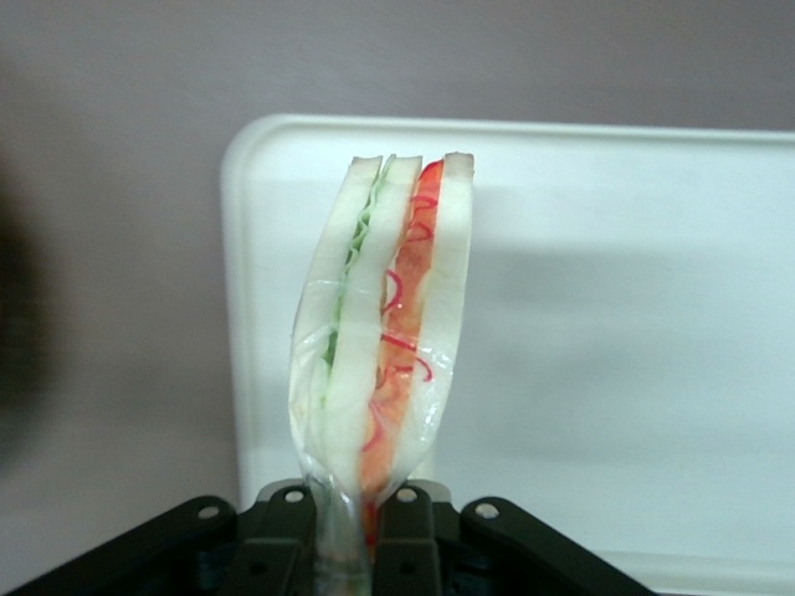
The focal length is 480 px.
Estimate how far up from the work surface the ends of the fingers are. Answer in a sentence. The fingertips are 11.1 centimeters off the work surface.
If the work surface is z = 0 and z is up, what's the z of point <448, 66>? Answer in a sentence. Point <448, 66> is 0.0 centimeters above the work surface.
